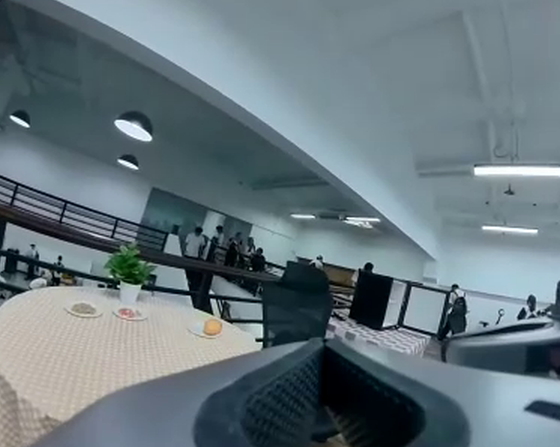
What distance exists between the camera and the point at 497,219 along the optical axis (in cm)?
432.6

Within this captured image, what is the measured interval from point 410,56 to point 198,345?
333.9 centimetres

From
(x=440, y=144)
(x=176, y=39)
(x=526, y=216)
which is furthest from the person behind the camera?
(x=526, y=216)

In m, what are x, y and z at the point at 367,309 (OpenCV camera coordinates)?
(0.764, 0.782, 1.843)

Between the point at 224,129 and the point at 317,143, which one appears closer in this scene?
the point at 317,143

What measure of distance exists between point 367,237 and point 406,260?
4.353ft

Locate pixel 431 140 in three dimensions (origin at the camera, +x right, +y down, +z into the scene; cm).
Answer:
(254.1, -146.1, 319.5)

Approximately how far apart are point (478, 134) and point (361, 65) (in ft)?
7.050

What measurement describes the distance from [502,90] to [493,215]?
398.2 cm

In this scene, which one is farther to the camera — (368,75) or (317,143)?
(368,75)

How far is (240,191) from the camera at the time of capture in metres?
7.228

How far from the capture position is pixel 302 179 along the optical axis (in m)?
5.987

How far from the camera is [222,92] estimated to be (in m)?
1.511

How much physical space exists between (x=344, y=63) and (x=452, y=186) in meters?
3.563

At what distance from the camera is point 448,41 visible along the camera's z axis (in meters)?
1.654

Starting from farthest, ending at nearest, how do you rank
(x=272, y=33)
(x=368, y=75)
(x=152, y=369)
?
(x=368, y=75), (x=272, y=33), (x=152, y=369)

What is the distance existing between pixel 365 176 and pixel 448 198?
3377mm

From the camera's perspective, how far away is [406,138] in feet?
11.354

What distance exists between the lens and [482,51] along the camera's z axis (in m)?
1.506

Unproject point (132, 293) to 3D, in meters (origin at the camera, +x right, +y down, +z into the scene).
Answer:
(-0.724, 0.332, 1.008)

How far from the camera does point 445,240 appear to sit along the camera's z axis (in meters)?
5.262

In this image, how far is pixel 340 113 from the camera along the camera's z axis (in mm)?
2374

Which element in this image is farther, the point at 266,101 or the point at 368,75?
the point at 368,75
